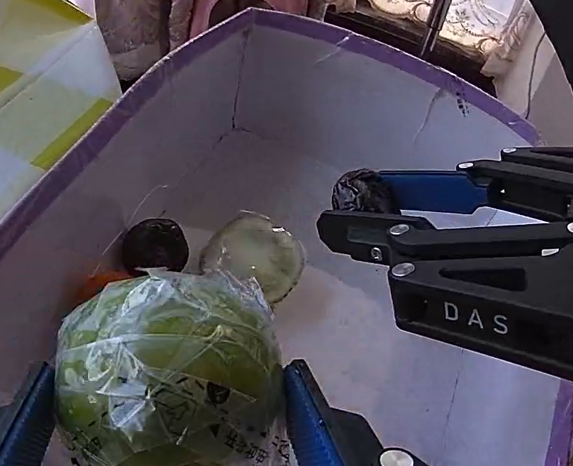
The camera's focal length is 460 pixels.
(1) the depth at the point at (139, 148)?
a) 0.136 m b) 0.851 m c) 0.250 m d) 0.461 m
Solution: c) 0.250 m
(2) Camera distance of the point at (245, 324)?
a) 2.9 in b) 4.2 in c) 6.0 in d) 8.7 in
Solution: b) 4.2 in
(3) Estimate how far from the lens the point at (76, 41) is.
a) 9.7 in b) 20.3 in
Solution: a) 9.7 in
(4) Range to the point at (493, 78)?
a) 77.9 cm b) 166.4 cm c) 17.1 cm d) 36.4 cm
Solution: b) 166.4 cm
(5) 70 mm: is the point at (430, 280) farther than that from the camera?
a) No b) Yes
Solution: b) Yes
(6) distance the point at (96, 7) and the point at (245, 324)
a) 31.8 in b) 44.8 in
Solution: b) 44.8 in
